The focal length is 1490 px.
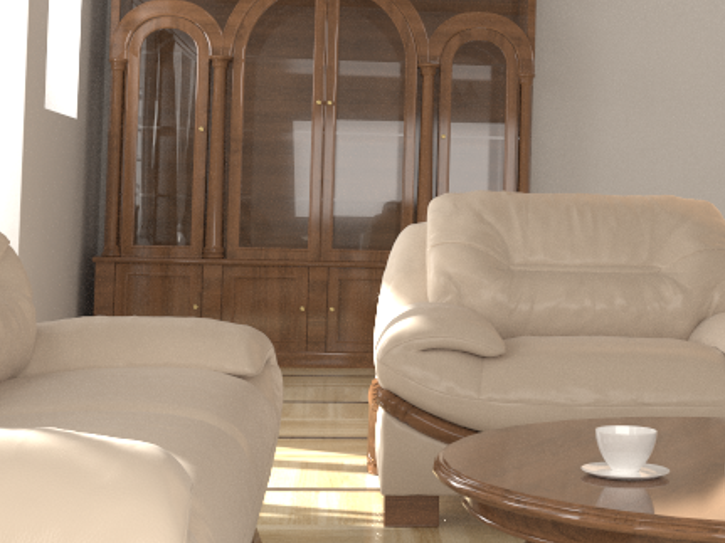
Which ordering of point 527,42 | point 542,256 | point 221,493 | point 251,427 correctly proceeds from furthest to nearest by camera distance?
point 527,42 → point 542,256 → point 251,427 → point 221,493

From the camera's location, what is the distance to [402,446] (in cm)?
399

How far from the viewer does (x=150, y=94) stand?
7879 millimetres

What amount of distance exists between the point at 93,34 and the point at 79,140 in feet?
2.07

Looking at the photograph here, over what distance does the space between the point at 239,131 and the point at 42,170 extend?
1307mm

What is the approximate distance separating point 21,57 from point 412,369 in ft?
10.4

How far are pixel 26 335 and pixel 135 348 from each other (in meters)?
0.25

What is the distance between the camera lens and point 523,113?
25.8 feet

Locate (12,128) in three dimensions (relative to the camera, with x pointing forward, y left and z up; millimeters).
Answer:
(6445, 1463, 609)

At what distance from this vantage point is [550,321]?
4.47 metres

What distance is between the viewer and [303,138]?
25.9 feet

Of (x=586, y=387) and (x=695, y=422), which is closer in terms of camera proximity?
(x=695, y=422)

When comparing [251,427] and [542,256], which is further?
[542,256]

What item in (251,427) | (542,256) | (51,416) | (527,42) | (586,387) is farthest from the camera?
(527,42)

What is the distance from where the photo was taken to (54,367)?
134 inches

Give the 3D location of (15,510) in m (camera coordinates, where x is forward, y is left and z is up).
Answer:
(1.65, 0.36, -0.25)

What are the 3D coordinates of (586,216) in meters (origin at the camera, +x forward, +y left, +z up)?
(4.62, -0.70, 0.17)

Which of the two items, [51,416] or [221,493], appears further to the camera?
[51,416]

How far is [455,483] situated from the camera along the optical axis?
8.25ft

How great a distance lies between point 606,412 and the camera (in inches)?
155

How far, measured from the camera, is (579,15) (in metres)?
8.43

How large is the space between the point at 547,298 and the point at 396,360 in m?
0.71

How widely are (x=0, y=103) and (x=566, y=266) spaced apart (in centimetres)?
293
